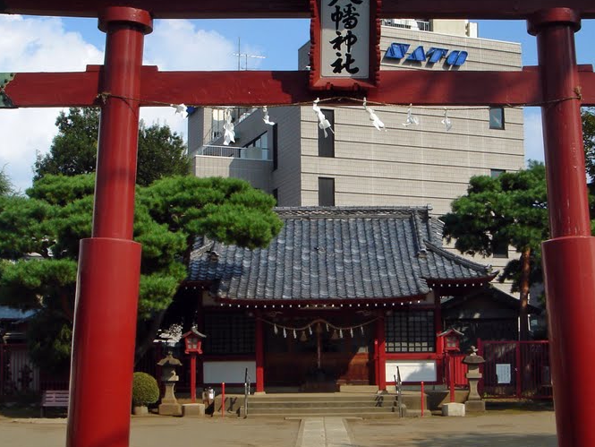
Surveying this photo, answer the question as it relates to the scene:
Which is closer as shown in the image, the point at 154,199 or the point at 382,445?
the point at 382,445

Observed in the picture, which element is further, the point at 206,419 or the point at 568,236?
the point at 206,419

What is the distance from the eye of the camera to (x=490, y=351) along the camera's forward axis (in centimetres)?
2627

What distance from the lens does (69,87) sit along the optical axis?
24.6ft

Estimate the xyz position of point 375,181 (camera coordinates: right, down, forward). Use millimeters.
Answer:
(3779, -2037, 39676)

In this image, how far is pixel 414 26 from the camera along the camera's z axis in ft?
135

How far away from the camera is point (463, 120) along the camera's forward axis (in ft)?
134

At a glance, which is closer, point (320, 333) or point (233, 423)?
point (233, 423)

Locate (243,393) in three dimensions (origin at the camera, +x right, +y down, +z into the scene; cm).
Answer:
(-165, 525, 2534)

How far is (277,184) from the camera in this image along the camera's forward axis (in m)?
41.0

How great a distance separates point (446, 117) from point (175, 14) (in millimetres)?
3064

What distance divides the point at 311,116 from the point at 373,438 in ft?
74.3

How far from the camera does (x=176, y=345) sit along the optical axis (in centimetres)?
3009

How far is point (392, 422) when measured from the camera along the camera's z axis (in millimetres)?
21289

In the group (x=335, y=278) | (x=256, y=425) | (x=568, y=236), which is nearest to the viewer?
(x=568, y=236)

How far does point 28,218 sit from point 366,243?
11153mm

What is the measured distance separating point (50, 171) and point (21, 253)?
16598 mm

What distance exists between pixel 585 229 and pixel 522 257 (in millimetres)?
21387

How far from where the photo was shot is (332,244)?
2788 cm

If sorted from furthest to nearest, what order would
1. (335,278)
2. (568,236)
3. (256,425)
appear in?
(335,278)
(256,425)
(568,236)

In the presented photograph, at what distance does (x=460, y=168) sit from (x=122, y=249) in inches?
1389

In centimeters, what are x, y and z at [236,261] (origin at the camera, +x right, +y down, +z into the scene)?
(-195, 122, 2668)

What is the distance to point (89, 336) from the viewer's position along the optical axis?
6721 mm
